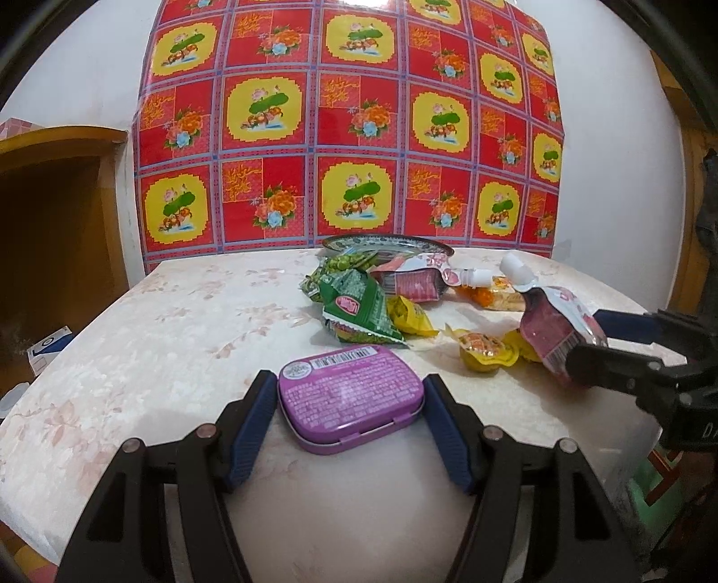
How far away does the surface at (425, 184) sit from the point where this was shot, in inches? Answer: about 17 in
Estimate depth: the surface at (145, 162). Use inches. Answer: about 12 in
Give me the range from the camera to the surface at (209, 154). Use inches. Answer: about 13 in
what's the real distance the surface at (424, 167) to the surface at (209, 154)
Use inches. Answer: about 14 in
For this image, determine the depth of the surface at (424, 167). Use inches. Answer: about 16 in
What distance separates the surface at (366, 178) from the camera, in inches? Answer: about 16 in
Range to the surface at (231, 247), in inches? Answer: about 16 in
